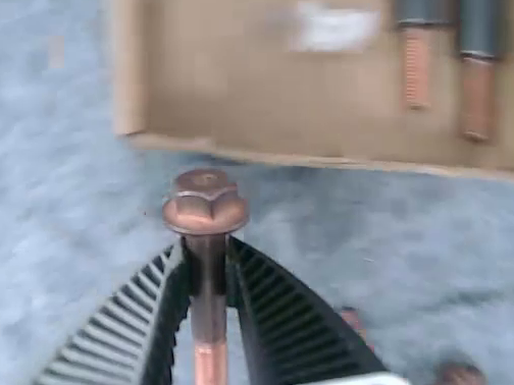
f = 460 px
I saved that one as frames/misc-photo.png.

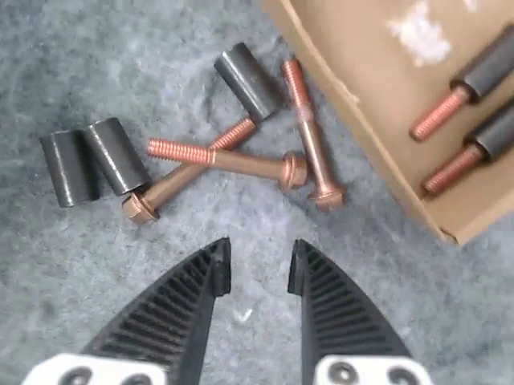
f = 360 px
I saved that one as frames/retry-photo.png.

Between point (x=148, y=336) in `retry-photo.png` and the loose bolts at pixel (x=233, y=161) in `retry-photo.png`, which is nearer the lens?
Point (x=148, y=336) in `retry-photo.png`
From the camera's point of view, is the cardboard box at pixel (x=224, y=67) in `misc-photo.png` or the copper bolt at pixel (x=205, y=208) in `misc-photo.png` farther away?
The cardboard box
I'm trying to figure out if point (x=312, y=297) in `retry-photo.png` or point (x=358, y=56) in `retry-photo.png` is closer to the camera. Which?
Point (x=312, y=297) in `retry-photo.png`
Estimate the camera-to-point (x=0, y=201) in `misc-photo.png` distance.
18.5 centimeters
